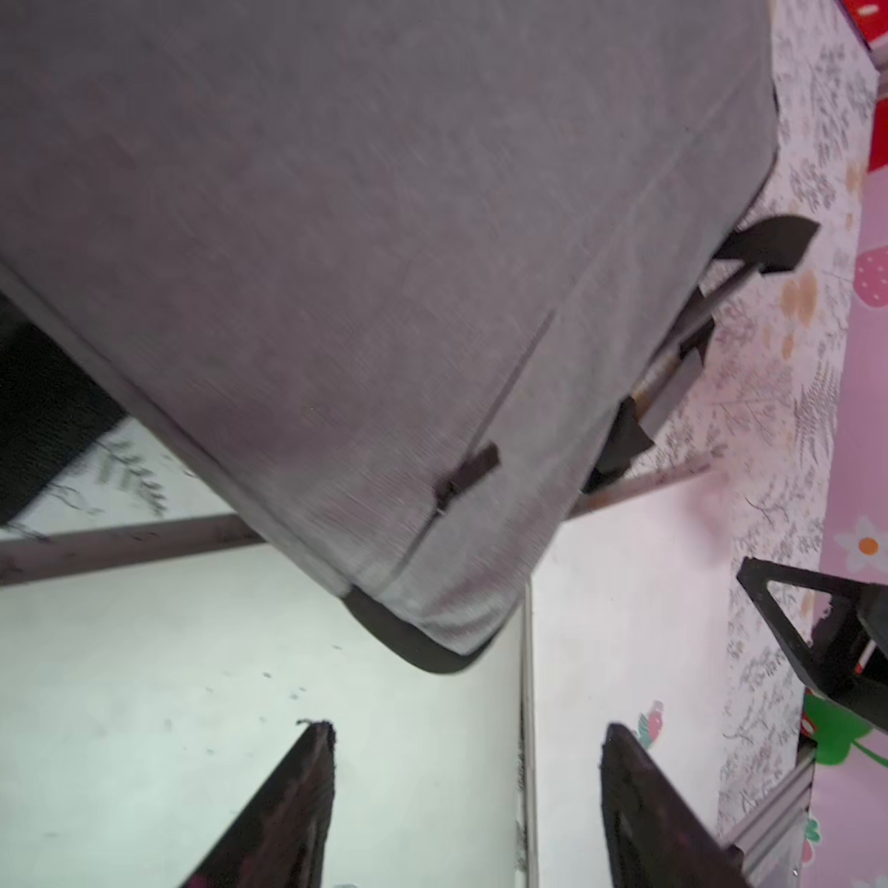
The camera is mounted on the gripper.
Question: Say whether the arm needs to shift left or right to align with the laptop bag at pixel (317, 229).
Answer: left

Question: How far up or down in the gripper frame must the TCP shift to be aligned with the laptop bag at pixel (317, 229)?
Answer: 8 centimeters up

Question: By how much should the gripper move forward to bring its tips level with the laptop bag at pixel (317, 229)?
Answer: about 8 centimeters

